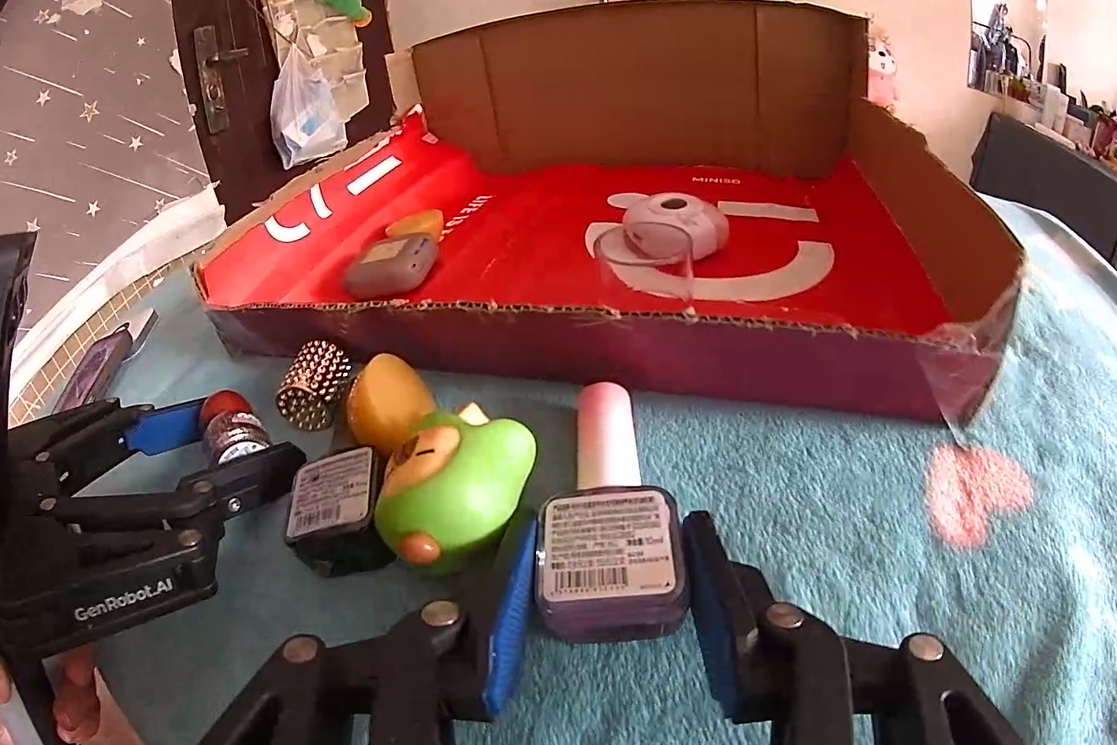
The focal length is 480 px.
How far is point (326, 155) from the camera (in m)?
0.928
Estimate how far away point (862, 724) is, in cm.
8.3
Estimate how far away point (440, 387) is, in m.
0.179
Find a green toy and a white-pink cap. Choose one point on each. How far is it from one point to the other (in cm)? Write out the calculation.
Green toy: at (452, 486), depth ≈ 10.6 cm
White-pink cap: at (606, 422), depth ≈ 13.8 cm
Offset across the image ≈ 3.8 cm
Depth offset = 13.8 − 10.6 = 3.2 cm
Straight-line distance = √(offset across the image² + depth offset²) = √(3.8² + 3.2²) = 5.0 cm
